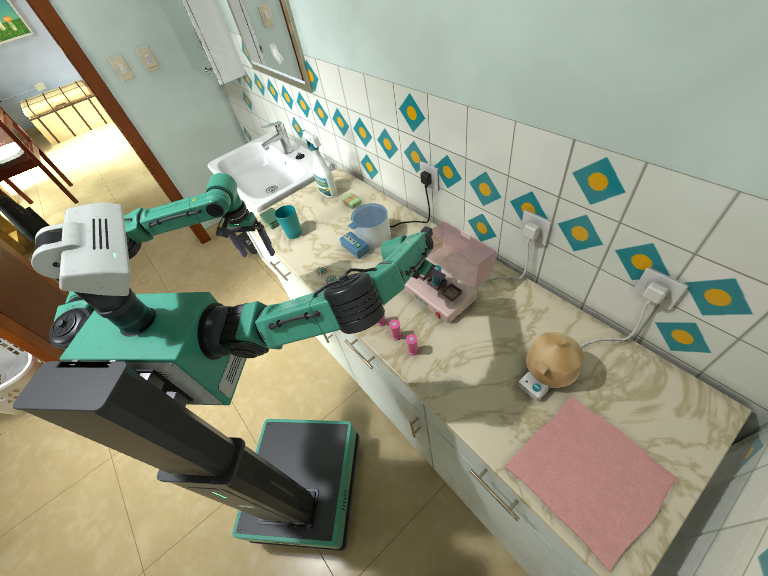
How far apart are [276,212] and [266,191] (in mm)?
633

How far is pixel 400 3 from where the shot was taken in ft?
3.022

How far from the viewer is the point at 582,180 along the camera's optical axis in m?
0.817

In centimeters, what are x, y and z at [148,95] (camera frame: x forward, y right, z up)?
(216.5, -140.4, 114.7)

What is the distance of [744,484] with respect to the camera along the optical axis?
28.36 inches

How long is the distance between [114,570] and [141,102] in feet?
7.860

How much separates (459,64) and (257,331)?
78.7 cm

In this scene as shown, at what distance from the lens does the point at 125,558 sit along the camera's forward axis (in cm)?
154.5

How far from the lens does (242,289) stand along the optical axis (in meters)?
2.479

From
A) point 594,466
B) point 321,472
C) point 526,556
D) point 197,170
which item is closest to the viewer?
point 594,466

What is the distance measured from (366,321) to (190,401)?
0.459 meters

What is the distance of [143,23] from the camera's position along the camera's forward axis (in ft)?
6.518

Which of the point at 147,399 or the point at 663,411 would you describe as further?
the point at 663,411

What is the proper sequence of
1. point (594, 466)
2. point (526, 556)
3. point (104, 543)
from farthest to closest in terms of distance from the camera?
point (104, 543), point (526, 556), point (594, 466)

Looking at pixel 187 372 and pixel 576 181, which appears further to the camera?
pixel 576 181

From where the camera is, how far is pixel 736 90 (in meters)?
0.544

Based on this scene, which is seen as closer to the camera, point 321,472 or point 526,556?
point 526,556

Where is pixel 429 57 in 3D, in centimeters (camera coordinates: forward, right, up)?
(94.9, 11.9, 60.2)

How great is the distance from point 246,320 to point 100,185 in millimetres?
4215

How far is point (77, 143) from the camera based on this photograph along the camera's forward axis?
14.983 ft

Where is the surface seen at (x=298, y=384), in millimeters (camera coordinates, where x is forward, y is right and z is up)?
(1954, -460, -519)

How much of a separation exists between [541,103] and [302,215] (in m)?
1.000

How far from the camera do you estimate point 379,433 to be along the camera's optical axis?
1.726 metres
